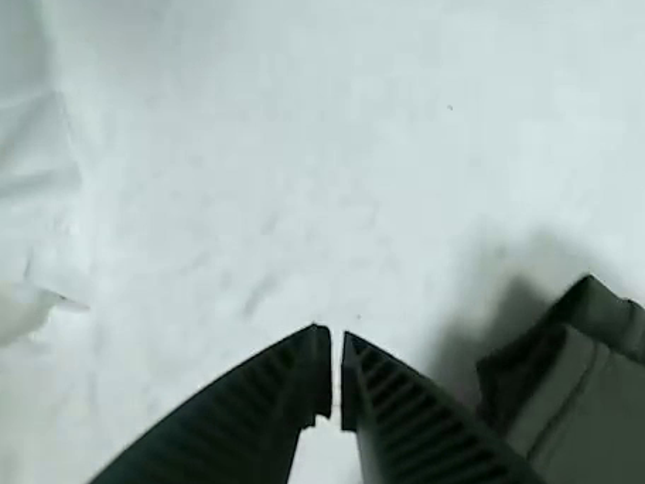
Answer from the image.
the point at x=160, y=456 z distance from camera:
95mm.
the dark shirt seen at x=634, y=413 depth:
211mm.
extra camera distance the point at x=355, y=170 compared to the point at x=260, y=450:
146mm.
